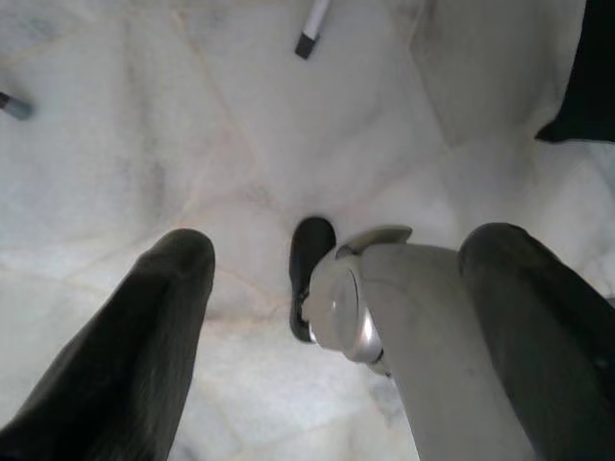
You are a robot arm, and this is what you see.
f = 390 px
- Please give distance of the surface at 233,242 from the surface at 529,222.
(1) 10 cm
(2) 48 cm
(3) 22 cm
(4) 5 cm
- 2
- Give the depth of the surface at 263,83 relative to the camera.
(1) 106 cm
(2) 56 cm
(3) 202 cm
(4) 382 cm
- 2
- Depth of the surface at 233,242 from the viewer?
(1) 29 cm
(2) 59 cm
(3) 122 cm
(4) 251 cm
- 2
